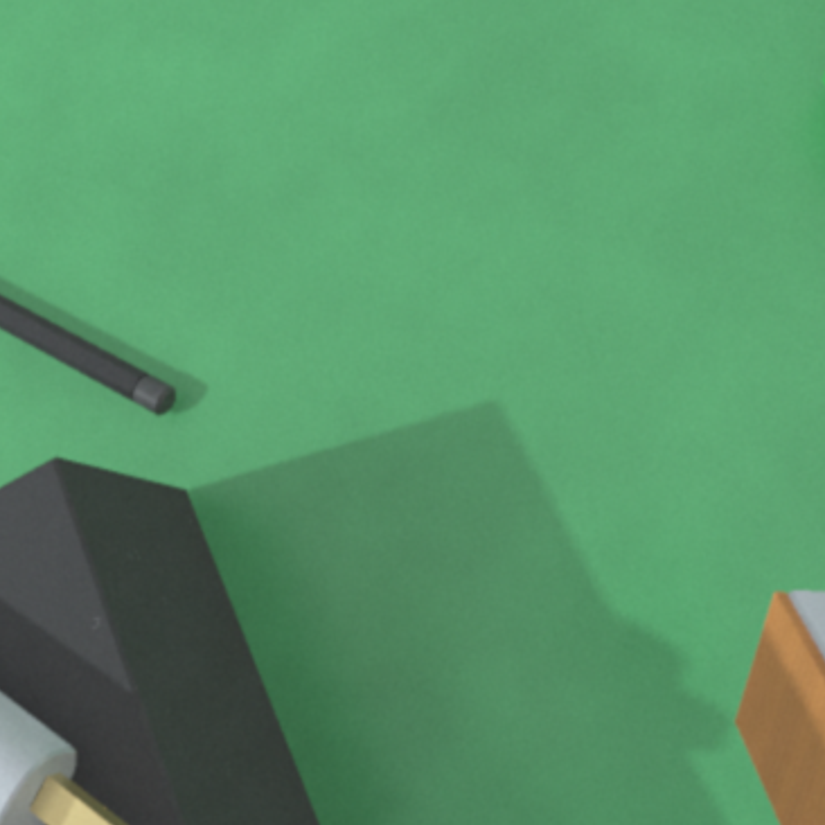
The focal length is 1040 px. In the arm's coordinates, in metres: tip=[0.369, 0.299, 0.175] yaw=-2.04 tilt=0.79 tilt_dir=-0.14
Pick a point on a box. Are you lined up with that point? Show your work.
Box: pixel (102, 652)
Going straight down, the gripper lands at: (462, 624)
Gap right in the image ≈ -0.055 m
Gap up in the image ≈ -0.007 m
Image right, in the arm's axes = (cos(yaw), sin(yaw)) = (cos(-2.04), sin(-2.04)) = (-0.452, -0.892)
Image up, in the arm's axes = (-sin(yaw), cos(yaw)) = (0.892, -0.452)
Move = gap right × image right + gap up × image up = -0.055 × (-0.452, -0.892) + (-0.007) × (0.892, -0.452) = (0.019, 0.052) m
New position = tip + move = (0.369, 0.299) + (0.019, 0.052) = (0.388, 0.351) m
Length of the move = √(0.019² + 0.052²) = 0.055 m
Lined up (within 0.02 m)? 0.055 ≥ 0.02, so no
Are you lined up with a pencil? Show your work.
Pencil: pixel (57, 341)
Going straight down, the gripper lands at: (462, 624)
Gap right in the image ≈ -0.106 m
Gap up in the image ≈ 0.068 m
Image right, in the arm's axes = (cos(yaw), sin(yaw)) = (cos(-2.04), sin(-2.04)) = (-0.452, -0.892)
Image up, in the arm's axes = (-sin(yaw), cos(yaw)) = (0.892, -0.452)
Move = gap right × image right + gap up × image up = -0.106 × (-0.452, -0.892) + 0.068 × (0.892, -0.452) = (0.109, 0.064) m
New position = tip + move = (0.369, 0.299) + (0.109, 0.064) = (0.478, 0.363) m
Length of the move = √(0.109² + 0.064²) = 0.126 m
Lined up (within 0.02 m)? 0.126 ≥ 0.02, so no
